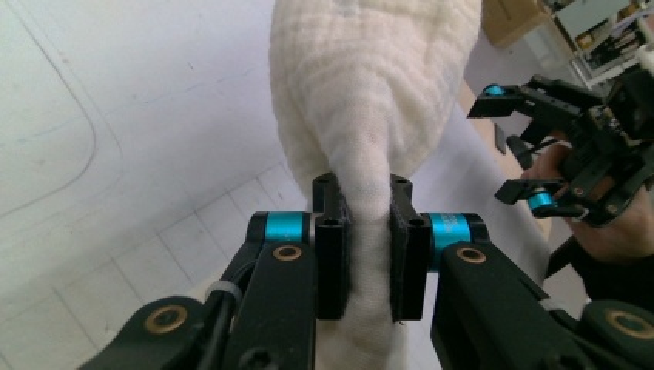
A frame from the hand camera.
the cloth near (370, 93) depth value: 93 millimetres
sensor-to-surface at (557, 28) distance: 4187 millimetres
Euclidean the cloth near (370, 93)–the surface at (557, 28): 5380 millimetres
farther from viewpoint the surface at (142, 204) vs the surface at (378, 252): the surface at (142, 204)
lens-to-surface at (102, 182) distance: 141 millimetres
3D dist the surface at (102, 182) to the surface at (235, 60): 108 millimetres
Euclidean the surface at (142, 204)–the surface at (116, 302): 41 millimetres
